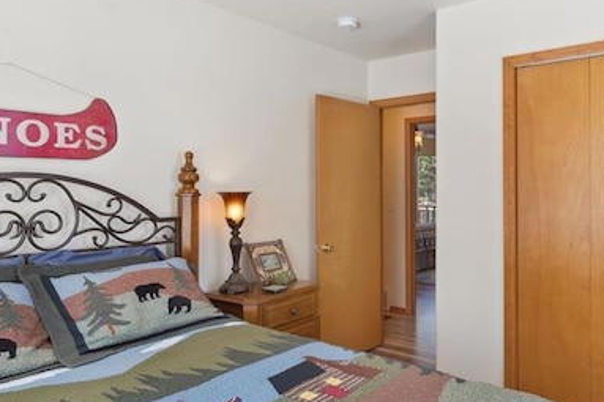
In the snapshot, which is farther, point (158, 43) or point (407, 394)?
point (158, 43)

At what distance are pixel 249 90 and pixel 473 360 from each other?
2240 millimetres

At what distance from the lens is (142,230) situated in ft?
8.83

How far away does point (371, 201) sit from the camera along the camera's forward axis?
3991 mm

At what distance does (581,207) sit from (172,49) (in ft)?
7.96

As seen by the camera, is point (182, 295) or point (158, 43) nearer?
point (182, 295)

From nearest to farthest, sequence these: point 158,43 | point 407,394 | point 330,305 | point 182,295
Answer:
point 407,394 < point 182,295 < point 158,43 < point 330,305

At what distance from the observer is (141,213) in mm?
2677

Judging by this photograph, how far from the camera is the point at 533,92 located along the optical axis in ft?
8.42

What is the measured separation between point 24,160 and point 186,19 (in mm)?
1195

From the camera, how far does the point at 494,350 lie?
108 inches

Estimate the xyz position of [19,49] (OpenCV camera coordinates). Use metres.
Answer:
(-1.22, -0.67, 2.29)

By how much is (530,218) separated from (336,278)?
5.00 feet

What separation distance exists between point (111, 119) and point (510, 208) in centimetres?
220

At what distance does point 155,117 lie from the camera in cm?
275

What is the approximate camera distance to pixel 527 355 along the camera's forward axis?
8.53ft

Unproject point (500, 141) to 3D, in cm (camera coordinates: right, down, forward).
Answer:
(117, -35, 268)

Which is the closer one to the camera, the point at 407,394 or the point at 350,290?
the point at 407,394

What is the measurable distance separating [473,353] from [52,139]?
2.54 meters

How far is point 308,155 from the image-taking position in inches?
145

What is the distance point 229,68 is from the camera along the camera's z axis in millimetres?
3122

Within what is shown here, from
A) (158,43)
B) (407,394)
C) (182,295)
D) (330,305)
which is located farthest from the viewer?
(330,305)

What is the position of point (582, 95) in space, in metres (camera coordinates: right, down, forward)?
(1.50, -0.57, 2.39)
